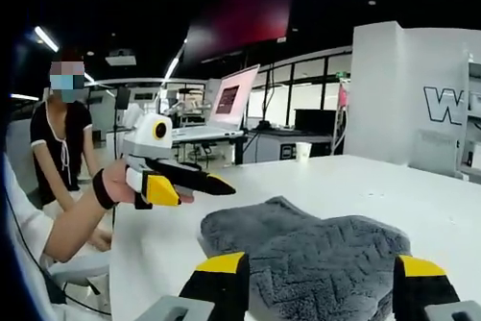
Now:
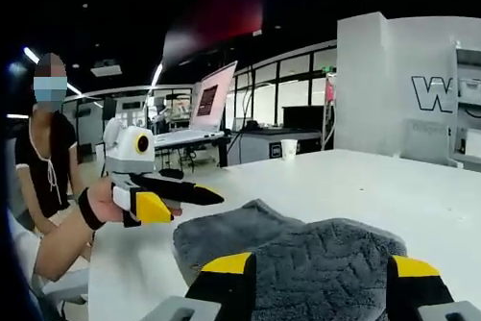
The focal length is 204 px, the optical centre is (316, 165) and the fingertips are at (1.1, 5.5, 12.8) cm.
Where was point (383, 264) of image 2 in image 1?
[391, 255]
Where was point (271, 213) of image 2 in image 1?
[293, 209]
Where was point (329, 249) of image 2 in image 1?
[347, 239]
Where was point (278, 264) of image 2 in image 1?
[305, 249]
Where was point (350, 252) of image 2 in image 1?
[364, 242]
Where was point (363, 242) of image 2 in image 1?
[375, 235]
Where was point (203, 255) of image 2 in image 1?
[235, 241]
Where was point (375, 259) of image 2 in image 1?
[385, 249]
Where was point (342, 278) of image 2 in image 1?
[358, 262]
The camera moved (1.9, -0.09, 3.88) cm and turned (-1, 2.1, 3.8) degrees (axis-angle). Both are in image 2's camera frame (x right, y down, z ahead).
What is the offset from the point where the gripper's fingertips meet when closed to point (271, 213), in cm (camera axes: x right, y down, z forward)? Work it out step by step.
Same point in image 1: (293, 209)
Lens distortion: too large to triangulate
Depth by eye ≈ 26.7 cm
Right of the camera ≈ -6.2 cm
Down from the camera ≈ 6.5 cm
Offset = (right, down, depth) - fingertips = (-6.2, 6.5, 26.7) - (1.1, 5.5, 12.8) = (-7.3, 1.0, 13.9) cm
Between the fingers? no
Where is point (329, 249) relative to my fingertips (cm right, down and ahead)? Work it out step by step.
Same point in image 1: (347, 239)
Lens distortion: small
Without the rotation = (347, 239) rotated by (1, -2.1, -3.8) degrees = (344, 233)
Disparity in y = 233 - 249 = -16 px
Pixels from centre = 233 - 165 = 68 px
Depth = (focal length * move down - pixels from centre * move ahead) / disparity = (204 * (-0.09) - 68 * 3.88) / (-16) = (-18.36 - 263.84) / (-16) = -282.2 / (-16) = 17.6 cm
Right of the camera ≈ 1.2 cm
Down from the camera ≈ 7.7 cm
Offset = (right, down, depth) - fingertips = (1.2, 7.7, 17.6) - (1.1, 5.5, 12.8) = (0.1, 2.2, 4.8) cm
Between the fingers? no
